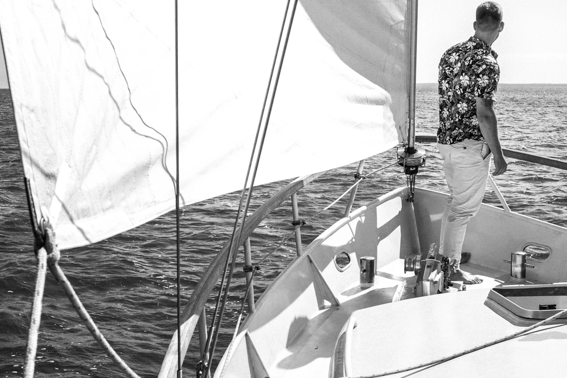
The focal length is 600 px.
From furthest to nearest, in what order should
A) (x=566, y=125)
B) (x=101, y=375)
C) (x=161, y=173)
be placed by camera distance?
(x=566, y=125), (x=101, y=375), (x=161, y=173)

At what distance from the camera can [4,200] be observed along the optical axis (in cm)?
1395

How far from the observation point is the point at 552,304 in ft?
8.02

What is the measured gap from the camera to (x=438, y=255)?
3.99 meters

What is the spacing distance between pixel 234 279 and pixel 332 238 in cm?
436

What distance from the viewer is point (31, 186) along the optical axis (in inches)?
45.0

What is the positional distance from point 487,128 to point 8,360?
5500mm

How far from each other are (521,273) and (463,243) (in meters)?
0.44

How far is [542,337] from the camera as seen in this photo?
2141 mm

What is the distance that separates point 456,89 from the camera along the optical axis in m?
3.60

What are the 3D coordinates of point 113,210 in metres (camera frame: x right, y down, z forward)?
(-0.44, 0.06, 1.54)

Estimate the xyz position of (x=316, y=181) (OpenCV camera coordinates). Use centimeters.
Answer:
(96, -22, 1751)

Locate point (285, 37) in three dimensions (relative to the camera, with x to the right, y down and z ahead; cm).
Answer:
(1, -71, 282)

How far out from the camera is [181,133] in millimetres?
1990

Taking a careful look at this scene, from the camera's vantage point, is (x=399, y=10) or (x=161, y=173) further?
(x=399, y=10)

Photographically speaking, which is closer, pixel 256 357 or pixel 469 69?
pixel 256 357

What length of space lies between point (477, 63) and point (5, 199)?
13.1m

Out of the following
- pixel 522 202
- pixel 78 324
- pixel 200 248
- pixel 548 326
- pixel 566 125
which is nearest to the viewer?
pixel 548 326

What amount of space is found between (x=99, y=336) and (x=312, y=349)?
6.55 ft

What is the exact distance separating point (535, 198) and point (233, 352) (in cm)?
1368

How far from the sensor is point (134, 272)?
352 inches

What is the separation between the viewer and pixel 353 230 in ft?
13.4

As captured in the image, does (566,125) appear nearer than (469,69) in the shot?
No
